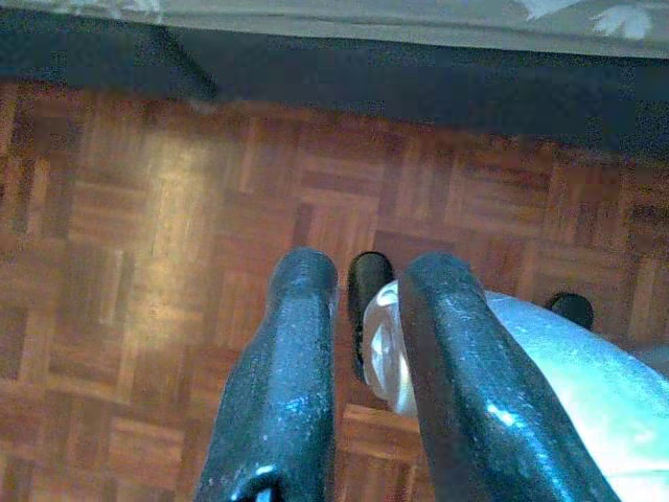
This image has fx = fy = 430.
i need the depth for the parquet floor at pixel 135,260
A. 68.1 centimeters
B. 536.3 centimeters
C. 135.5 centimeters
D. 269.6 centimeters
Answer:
A
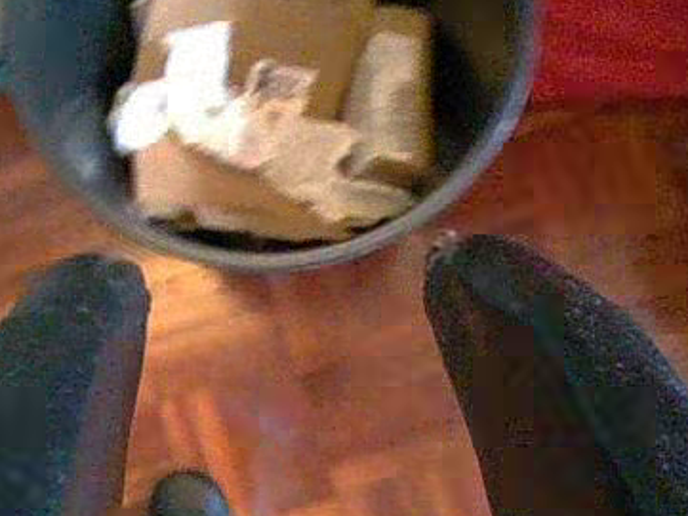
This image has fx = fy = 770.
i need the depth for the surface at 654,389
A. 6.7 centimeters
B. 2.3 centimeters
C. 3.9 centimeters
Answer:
A
